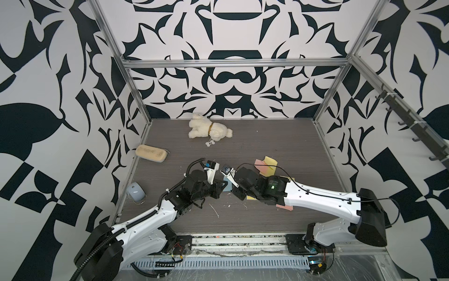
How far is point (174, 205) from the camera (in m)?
0.579
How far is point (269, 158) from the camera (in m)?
1.016
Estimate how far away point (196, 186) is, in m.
0.624
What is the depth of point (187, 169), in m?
0.601
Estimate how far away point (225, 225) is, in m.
0.804
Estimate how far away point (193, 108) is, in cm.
118.7
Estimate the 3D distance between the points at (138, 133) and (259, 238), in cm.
93.0
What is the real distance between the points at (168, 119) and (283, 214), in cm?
92.2
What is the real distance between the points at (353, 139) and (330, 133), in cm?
21.0
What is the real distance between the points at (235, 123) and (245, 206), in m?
0.571
